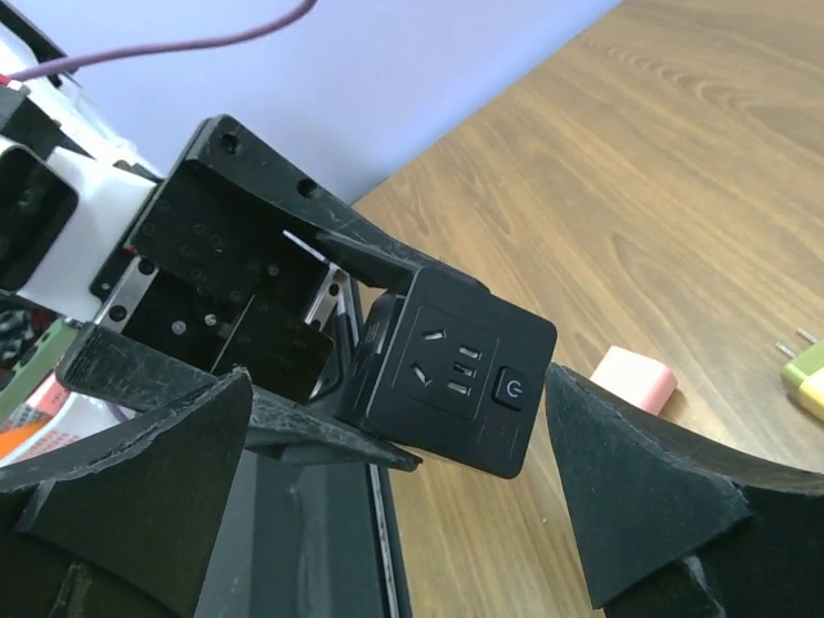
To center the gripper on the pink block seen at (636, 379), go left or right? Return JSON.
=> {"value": "right"}
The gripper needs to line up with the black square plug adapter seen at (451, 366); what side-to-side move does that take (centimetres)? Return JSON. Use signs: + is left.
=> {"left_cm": -1.8}
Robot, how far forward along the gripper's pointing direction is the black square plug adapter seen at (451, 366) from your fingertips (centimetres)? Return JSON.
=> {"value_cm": 1.5}
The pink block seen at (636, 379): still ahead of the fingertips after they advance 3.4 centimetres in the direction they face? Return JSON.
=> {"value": true}
